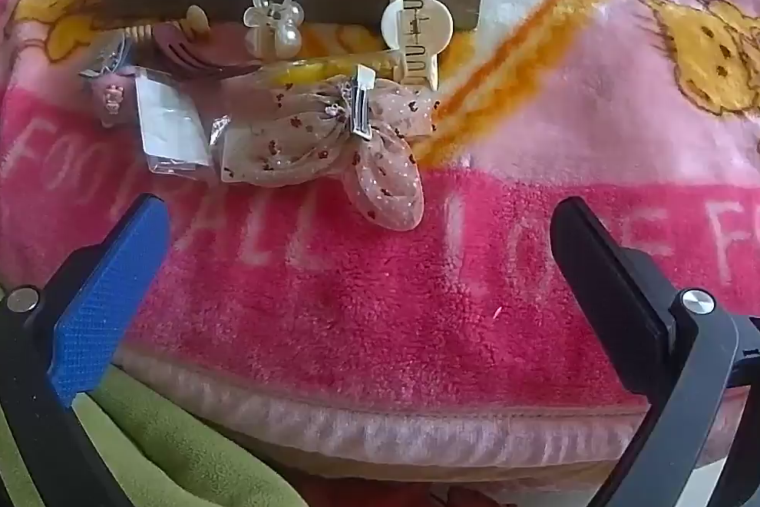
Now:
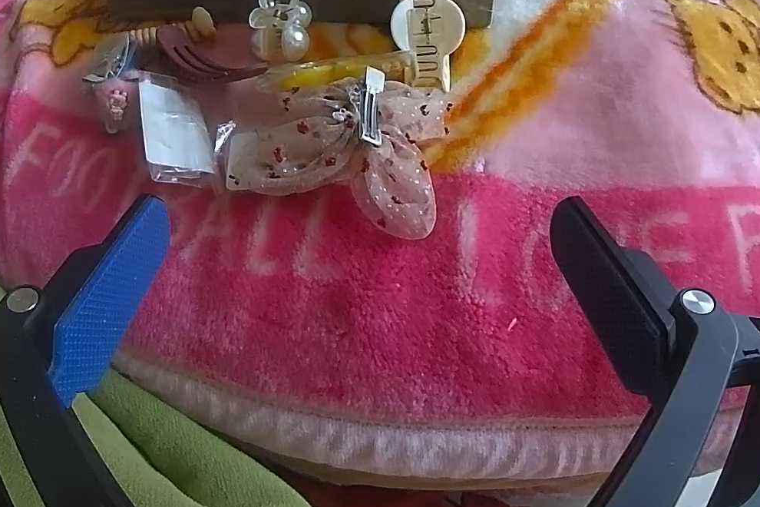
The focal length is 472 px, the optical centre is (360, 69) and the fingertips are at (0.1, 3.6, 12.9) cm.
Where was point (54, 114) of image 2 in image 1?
[50, 108]
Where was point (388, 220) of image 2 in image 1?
[378, 212]
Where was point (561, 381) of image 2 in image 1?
[545, 369]
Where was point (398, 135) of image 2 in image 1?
[387, 130]
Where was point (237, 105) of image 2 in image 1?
[231, 101]
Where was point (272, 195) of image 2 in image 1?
[265, 187]
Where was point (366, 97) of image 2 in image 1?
[357, 94]
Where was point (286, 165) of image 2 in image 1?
[280, 158]
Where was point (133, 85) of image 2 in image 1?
[130, 80]
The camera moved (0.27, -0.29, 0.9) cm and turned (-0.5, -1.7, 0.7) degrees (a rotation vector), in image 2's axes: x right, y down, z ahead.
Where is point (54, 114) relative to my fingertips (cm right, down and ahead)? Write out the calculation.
In image 1: (50, 108)
Lens distortion: too large to triangulate
Depth by eye ≈ 27.7 cm
Right of the camera ≈ -21.2 cm
Down from the camera ≈ 3.1 cm
Offset = (right, down, depth) - fingertips = (-21.2, 3.1, 27.7) - (0.1, 3.6, 12.9) = (-21.3, -0.5, 14.8) cm
Would closing now pinch that exact spot? no
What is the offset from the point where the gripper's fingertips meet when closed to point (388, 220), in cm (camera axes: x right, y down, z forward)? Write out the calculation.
In image 1: (378, 212)
Lens distortion: small
With the camera's turn undone = (378, 212) rotated by (0.5, 1.7, -0.7) degrees = (394, 207)
Disparity in y = 207 - 220 = -13 px
Pixels from centre = 207 - 69 = 138 px
Depth = (focal length · move down - pixels from centre · move ahead) / disparity = (472 · (-0.29) - 138 · 0.9) / (-13) = (-136.88 - 124.2) / (-13) = -261.08 / (-13) = 20.1 cm
Right of the camera ≈ 1.2 cm
Down from the camera ≈ 6.7 cm
Offset = (right, down, depth) - fingertips = (1.2, 6.7, 20.1) - (0.1, 3.6, 12.9) = (1.1, 3.1, 7.2) cm
Would closing now pinch that exact spot? no
